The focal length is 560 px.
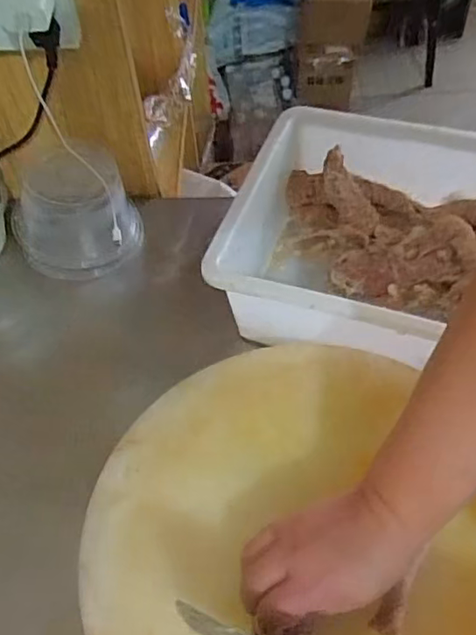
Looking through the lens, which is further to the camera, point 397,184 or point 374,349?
point 397,184

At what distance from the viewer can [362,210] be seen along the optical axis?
73.1cm

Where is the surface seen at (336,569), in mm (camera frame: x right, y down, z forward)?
(70, 180, 384)

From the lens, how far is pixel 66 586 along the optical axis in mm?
710

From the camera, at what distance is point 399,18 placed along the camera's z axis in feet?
7.23

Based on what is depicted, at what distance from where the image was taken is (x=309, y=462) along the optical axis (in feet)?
1.72

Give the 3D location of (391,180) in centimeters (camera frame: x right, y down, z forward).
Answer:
(19.8, -17.2, 75.1)

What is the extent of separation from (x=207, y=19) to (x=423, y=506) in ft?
5.97

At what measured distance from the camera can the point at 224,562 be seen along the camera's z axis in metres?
0.47

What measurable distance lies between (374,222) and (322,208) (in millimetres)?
78

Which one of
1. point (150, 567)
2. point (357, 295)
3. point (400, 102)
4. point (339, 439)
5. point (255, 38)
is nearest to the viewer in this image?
point (150, 567)

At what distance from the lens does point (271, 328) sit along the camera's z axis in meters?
0.63

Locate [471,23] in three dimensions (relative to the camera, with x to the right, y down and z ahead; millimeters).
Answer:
(918, -1143, 2360)

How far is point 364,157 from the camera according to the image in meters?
0.74

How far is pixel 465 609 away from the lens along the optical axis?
17.25 inches

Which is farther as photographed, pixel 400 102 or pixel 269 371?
pixel 400 102

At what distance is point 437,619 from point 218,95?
169.5cm

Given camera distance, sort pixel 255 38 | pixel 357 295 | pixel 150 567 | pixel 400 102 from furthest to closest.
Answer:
pixel 400 102 > pixel 255 38 > pixel 357 295 > pixel 150 567

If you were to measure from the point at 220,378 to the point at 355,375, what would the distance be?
0.459 ft

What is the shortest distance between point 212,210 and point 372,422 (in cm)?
43.3

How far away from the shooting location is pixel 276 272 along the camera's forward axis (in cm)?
74.0

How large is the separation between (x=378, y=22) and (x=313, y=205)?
5.662 feet
